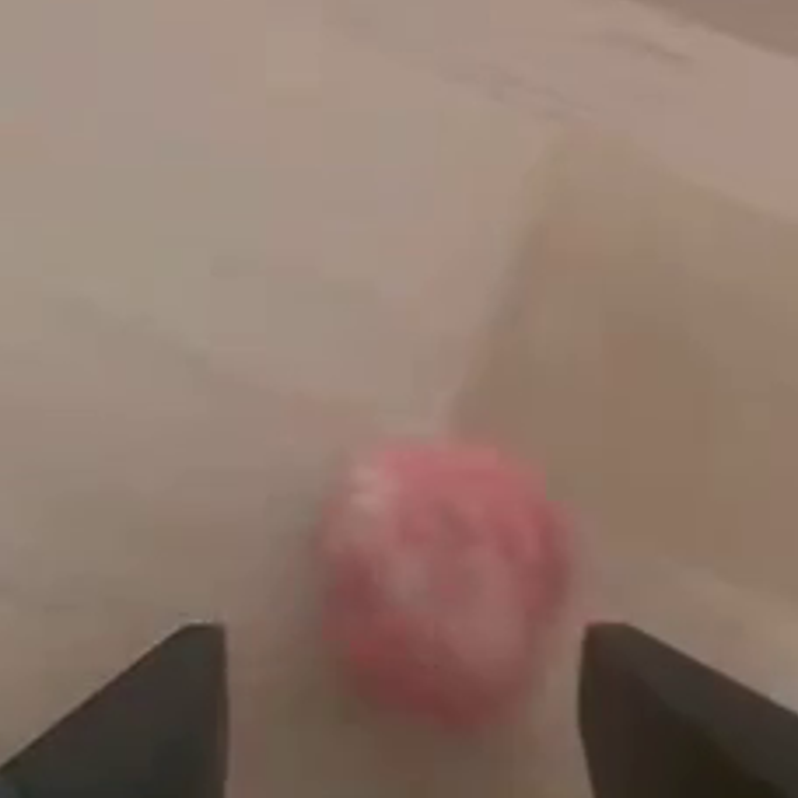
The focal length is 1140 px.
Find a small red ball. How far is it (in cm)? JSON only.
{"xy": [446, 572], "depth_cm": 12.3}
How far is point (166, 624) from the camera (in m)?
0.126
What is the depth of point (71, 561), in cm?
12.6
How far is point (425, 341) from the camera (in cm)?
13.9
